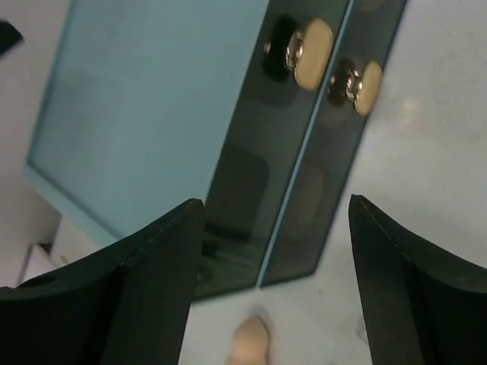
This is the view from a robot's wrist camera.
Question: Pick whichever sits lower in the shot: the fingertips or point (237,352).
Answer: point (237,352)

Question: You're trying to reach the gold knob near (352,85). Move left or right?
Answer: right

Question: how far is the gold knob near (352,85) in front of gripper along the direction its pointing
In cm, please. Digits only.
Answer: 14.3

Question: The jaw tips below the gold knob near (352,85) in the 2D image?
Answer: yes

